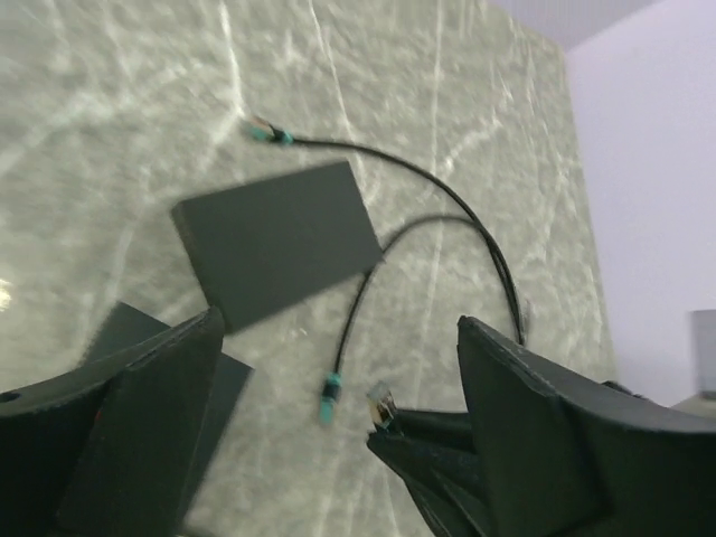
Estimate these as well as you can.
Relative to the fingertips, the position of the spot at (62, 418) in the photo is lower.
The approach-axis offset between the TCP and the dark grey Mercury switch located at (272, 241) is 14.7 centimeters.
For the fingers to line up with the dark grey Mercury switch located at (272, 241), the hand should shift 6.0 centimeters left.
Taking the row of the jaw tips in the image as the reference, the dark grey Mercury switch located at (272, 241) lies above it.
